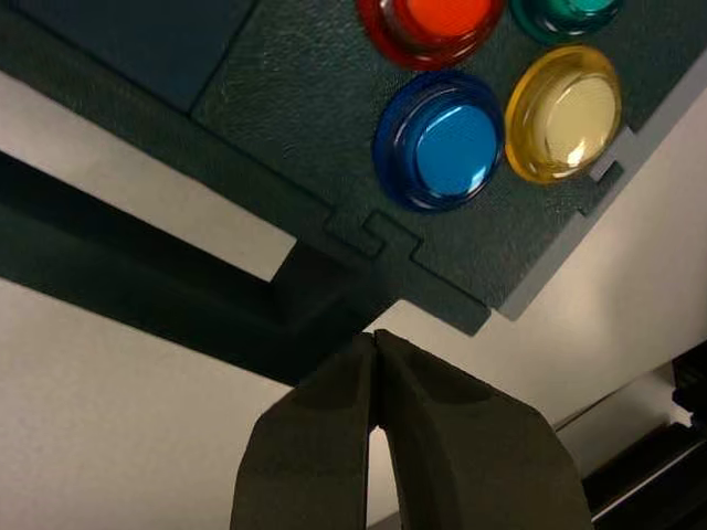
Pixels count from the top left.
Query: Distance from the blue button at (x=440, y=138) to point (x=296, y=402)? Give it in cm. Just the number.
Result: 6.5
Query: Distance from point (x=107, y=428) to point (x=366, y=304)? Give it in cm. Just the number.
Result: 16.2
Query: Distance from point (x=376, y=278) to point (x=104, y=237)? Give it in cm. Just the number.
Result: 6.5
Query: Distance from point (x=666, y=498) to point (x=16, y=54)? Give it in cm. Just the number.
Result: 46.0
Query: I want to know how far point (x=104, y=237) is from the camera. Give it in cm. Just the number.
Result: 10.2
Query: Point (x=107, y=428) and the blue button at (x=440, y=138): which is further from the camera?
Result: point (x=107, y=428)
